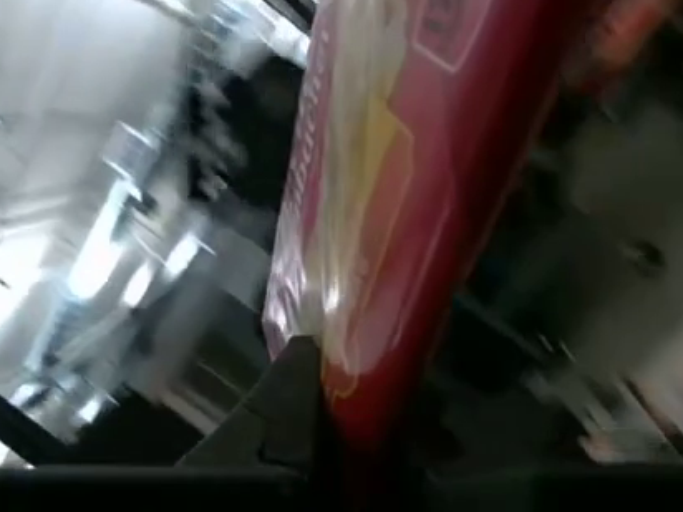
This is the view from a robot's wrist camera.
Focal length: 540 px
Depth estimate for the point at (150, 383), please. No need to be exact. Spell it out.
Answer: four hundred ninety-six centimetres
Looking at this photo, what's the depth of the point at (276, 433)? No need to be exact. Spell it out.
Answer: six centimetres
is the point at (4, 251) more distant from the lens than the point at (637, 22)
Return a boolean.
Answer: true
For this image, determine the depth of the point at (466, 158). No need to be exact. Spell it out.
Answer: six centimetres
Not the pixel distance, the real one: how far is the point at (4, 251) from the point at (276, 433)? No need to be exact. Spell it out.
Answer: four hundred centimetres
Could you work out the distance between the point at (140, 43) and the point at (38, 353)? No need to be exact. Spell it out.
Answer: two hundred fifty-five centimetres
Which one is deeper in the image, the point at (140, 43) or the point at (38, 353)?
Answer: the point at (38, 353)
